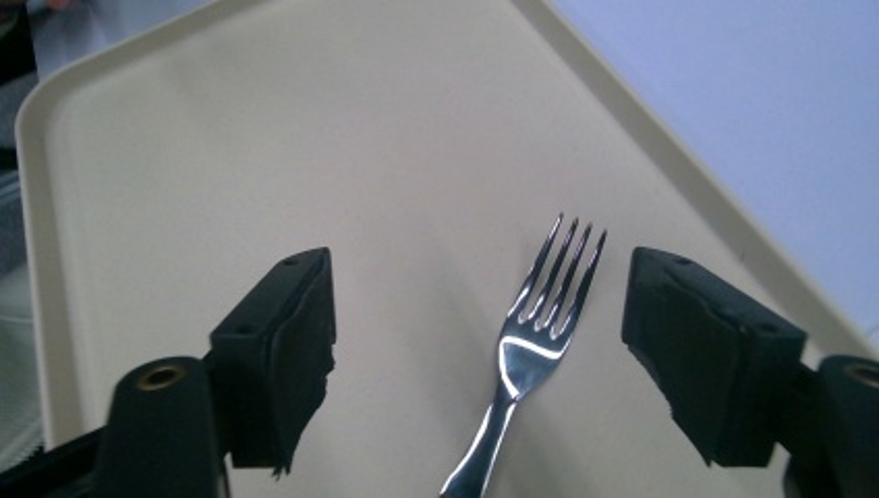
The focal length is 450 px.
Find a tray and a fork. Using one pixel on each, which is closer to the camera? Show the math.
Tray: at (388, 129), depth ≈ 21.4 cm
Fork: at (535, 337), depth ≈ 16.9 cm
Compare the depths: 16.9 < 21.4
Closer: fork
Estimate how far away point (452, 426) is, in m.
0.16
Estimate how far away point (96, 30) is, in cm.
26.6
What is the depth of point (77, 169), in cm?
22.6
